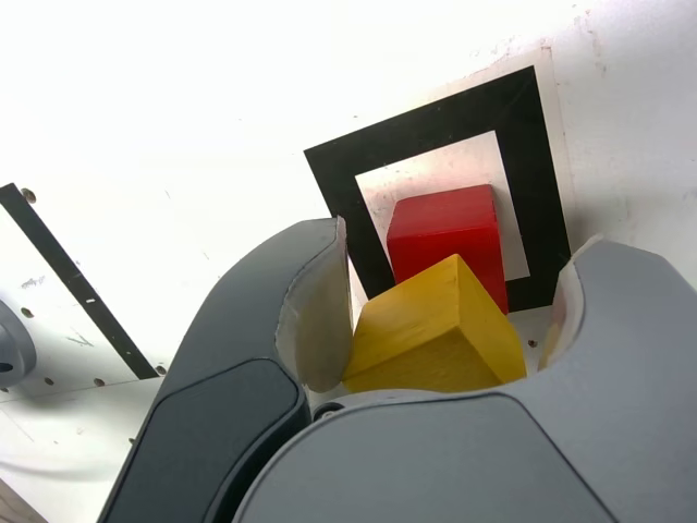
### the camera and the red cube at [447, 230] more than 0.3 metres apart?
no

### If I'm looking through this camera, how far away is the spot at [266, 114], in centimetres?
~18.6 centimetres

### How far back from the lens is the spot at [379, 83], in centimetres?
~16.9 centimetres

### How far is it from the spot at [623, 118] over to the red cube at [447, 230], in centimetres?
~7.9 centimetres

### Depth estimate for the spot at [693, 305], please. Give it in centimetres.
~7.3 centimetres

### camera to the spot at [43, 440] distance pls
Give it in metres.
~0.381 metres

